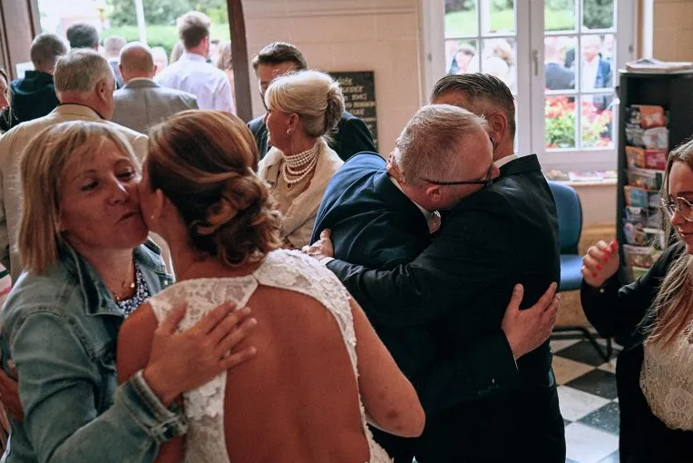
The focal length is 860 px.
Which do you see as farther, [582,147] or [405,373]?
[582,147]

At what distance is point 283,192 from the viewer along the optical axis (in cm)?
319

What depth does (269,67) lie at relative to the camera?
407 centimetres

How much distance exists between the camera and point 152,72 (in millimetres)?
5215

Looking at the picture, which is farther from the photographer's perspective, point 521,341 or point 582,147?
point 582,147

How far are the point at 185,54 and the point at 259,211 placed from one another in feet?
15.5

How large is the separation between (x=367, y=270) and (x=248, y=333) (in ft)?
2.19

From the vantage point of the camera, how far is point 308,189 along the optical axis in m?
3.03

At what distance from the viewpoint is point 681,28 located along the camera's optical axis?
543cm

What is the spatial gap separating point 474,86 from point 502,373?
2.58ft

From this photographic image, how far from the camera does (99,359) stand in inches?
63.1

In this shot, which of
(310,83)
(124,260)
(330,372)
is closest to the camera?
(330,372)

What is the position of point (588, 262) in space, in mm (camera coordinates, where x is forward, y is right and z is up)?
(2379, 667, -86)

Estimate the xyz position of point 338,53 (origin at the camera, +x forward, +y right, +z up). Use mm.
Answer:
(5484, -49, 1130)

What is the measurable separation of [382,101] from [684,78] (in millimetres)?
1809

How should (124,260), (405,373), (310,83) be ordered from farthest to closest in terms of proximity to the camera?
(310,83), (405,373), (124,260)

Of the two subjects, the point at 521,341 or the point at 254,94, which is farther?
the point at 254,94

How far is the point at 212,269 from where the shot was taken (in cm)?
149

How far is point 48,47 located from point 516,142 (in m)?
3.15

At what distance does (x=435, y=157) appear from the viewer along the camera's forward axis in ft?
6.57

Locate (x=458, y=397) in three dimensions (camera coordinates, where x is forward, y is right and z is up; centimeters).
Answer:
(212, 28, -41)

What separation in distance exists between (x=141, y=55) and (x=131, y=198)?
3600 millimetres

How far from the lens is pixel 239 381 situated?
1.46 meters
